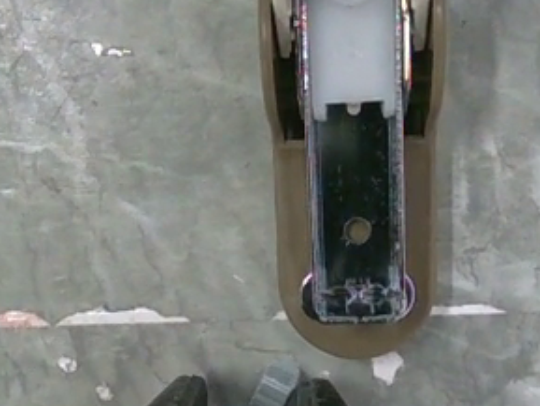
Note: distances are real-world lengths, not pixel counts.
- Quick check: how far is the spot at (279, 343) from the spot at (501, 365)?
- 41 mm
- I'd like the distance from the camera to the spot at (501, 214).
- 145 mm
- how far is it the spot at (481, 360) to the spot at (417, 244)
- 28 mm
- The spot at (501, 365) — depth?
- 147 mm
